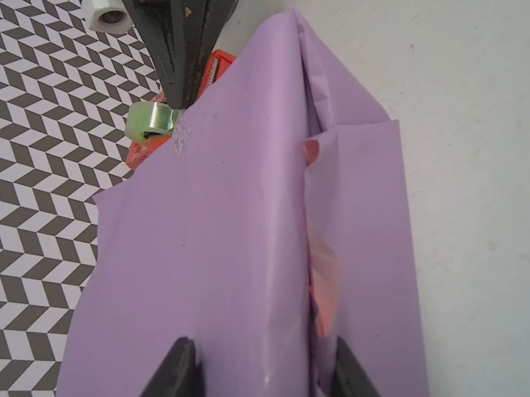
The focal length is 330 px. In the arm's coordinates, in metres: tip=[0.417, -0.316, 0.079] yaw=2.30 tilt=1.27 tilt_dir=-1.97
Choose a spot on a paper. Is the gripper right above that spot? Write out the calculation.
Paper: at (206, 251)
Where the gripper would land: (239, 344)
Gap right in the image: about -0.011 m
Gap up in the image: about 0.026 m
Image right, in the arm's axes = (cos(yaw), sin(yaw)) = (cos(2.30), sin(2.30)) = (-0.666, 0.746)
Image up, in the arm's axes = (-sin(yaw), cos(yaw)) = (-0.746, -0.666)
Move = gap right * image right + gap up * image up = -0.011 * (-0.666, 0.746) + 0.026 * (-0.746, -0.666) = (-0.012, -0.026) m
Target = tip + move = (0.417, -0.316) + (-0.012, -0.026) = (0.405, -0.342) m
Length of the move = sqrt((-0.012)^2 + (-0.026)^2) = 0.029 m
Lined up (within 0.02 m)? 0.029 >= 0.02, so no
